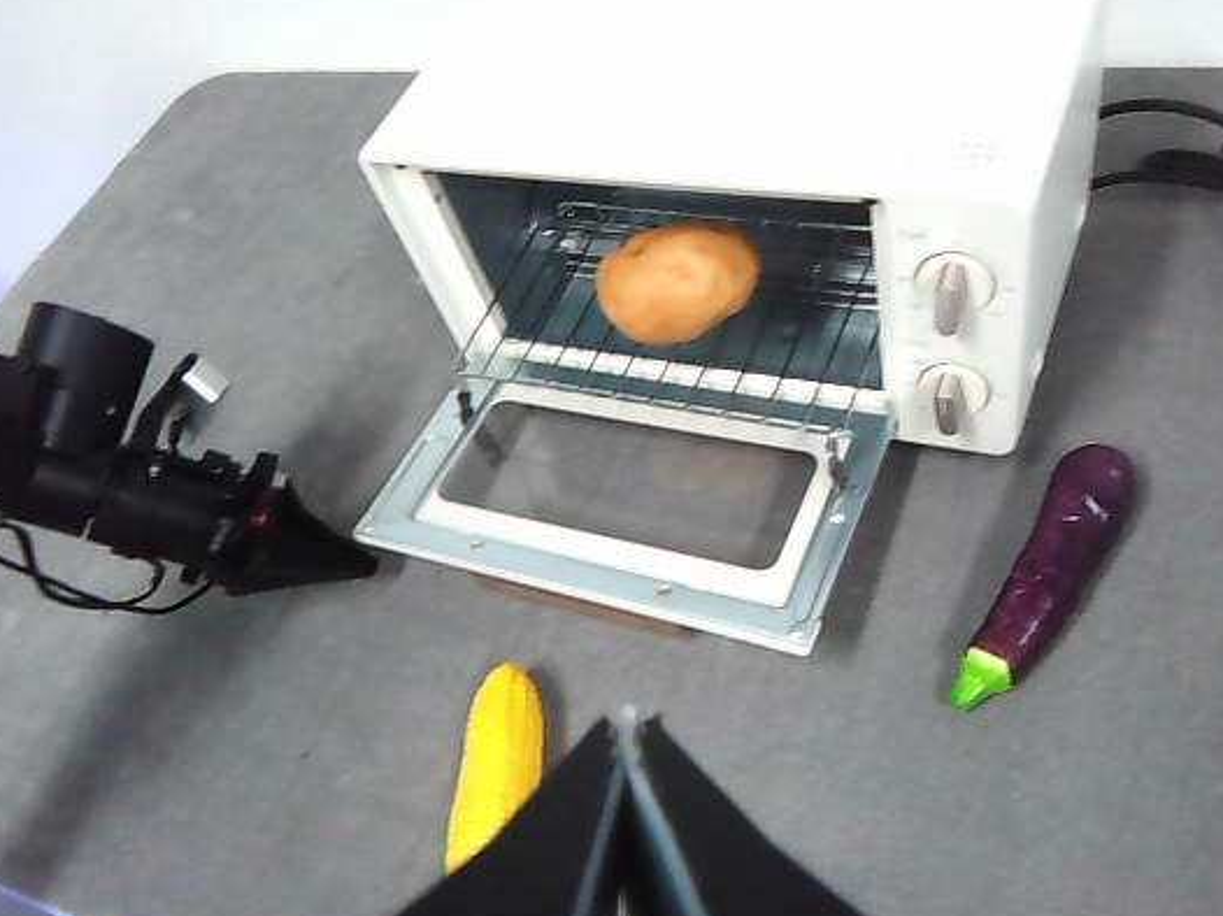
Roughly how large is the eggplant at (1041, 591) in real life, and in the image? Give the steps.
Actual span ≈ 15.2 cm
Edges: (990, 697), (1113, 447)
Span in pixels = √((1113 − 990)² + (697 − 447)²) = 279 px
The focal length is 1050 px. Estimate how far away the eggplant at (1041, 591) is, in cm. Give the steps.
Depth = focal length × actual span ÷ span in pixels = 1050 × 15.2 ÷ 279 = 57.2 cm
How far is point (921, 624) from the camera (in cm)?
57.1
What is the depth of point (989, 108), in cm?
48.0
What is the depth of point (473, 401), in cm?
69.5
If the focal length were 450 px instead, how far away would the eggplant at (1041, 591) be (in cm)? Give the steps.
Depth = focal length × actual span ÷ span in pixels = 450 × 15.2 ÷ 279 = 24.5 cm
